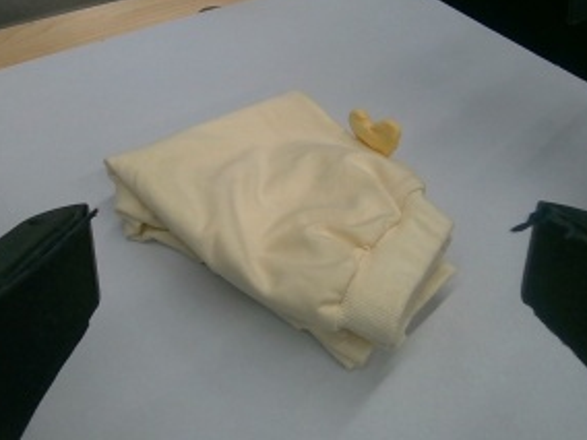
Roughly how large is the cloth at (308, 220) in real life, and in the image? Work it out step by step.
True span ≈ 19.0 cm
Opposite edges: (169, 138), (432, 294)
Span in pixels = √((432 − 169)² + (294 − 138)²) = 306 px
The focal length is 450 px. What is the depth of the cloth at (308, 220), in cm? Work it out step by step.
Distance from the camera = focal length × true span ÷ span in pixels = 450 × 19.0 ÷ 306 = 27.9 cm
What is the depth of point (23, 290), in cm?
6.4
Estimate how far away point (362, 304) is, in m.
0.210
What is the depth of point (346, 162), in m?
0.281
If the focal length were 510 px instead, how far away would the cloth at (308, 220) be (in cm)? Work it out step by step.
Distance from the camera = focal length × true span ÷ span in pixels = 510 × 19.0 ÷ 306 = 31.7 cm
